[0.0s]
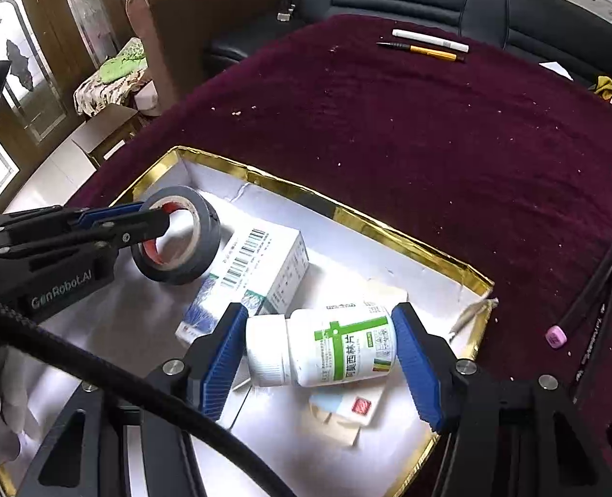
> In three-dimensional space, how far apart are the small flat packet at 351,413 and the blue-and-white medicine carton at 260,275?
Straight line: 8 centimeters.
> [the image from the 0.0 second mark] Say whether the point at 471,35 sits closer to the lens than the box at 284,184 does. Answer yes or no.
no
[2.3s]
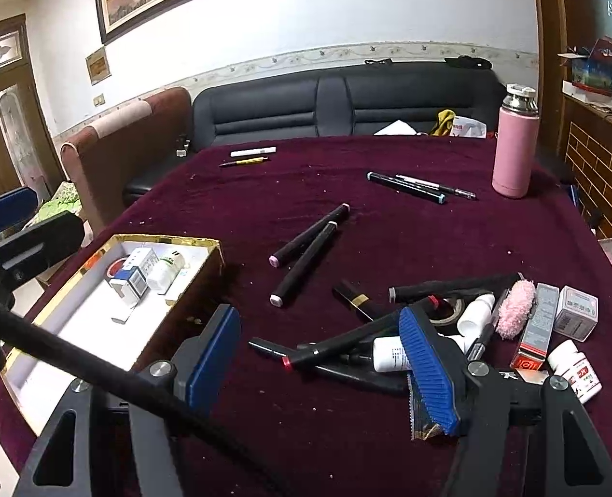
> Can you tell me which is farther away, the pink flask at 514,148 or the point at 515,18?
The point at 515,18 is deeper.
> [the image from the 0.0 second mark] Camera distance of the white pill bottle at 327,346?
Roughly 10 centimeters from the viewpoint.
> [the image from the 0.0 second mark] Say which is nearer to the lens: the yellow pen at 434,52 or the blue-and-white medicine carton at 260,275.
Should be the blue-and-white medicine carton.
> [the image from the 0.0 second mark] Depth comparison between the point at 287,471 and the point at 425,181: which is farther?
I think the point at 425,181.
